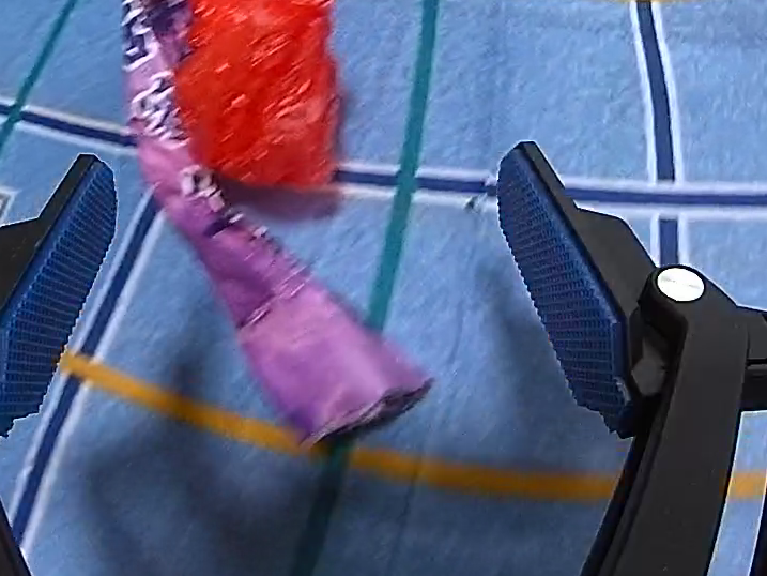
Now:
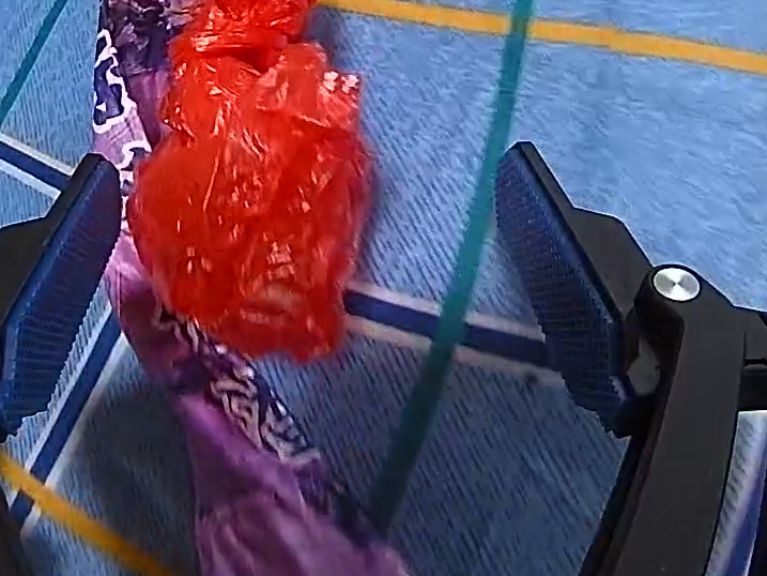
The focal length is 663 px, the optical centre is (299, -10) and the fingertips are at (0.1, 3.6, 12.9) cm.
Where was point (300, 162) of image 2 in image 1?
[300, 33]
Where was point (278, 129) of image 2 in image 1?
[283, 10]
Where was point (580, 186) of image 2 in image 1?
[488, 81]
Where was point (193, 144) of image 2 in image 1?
[217, 40]
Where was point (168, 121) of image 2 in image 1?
[192, 42]
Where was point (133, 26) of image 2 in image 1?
[146, 1]
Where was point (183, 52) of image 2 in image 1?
out of view
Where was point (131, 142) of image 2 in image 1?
[156, 74]
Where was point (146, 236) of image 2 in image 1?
[188, 105]
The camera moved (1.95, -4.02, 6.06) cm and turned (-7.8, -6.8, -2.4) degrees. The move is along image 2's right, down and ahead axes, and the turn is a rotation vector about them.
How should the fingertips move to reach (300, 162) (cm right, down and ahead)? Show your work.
Match in image 1: (300, 33)
Lens distortion: small
Without the rotation = (300, 33) rotated by (7.8, 6.8, 2.4) degrees = (379, -56)
Disparity in y = -56 − 162 = -218 px
Pixels from centre = -56 − (-10) = -46 px
Depth = (focal length × move down − pixels from centre × move ahead) / disparity = (663 × (-4.02) − (-46) × 6.06) / (-218) = (-2665.26 − (-278.76)) / (-218) = -2386.5 / (-218) = 10.9 cm
Right of the camera = (x − centre x) × depth / focal length = (300 − 299) × 10.9 / 663 = 0.0 cm
Down from the camera = (y − centre y) × depth / focal length = (162 − (-10)) × 10.9 / 663 = 2.8 cm
Offset = (right, down, depth) − fingertips = (0.0, 2.8, 10.9) − (0.1, 3.6, 12.9) = (-0.1, -0.8, -2.0) cm
Between the fingers? maybe
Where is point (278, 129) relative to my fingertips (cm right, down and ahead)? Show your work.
Match in image 1: (283, 10)
Lens distortion: small
Without the rotation = (283, 10) rotated by (7.8, 6.8, 2.4) degrees = (363, -80)
Disparity in y = -80 − 129 = -209 px
Pixels from centre = -80 − (-10) = -70 px
Depth = (focal length × move down − pixels from centre × move ahead) / disparity = (663 × (-4.02) − (-70) × 6.06) / (-209) = (-2665.26 − (-424.2)) / (-209) = -2241.06 / (-209) = 10.7 cm
Right of the camera = (x − centre x) × depth / focal length = (278 − 299) × 10.7 / 663 = -0.3 cm
Down from the camera = (y − centre y) × depth / focal length = (129 − (-10)) × 10.7 / 663 = 2.2 cm
Offset = (right, down, depth) − fingertips = (-0.3, 2.2, 10.7) − (0.1, 3.6, 12.9) = (-0.4, -1.4, -2.2) cm
Between the fingers? no
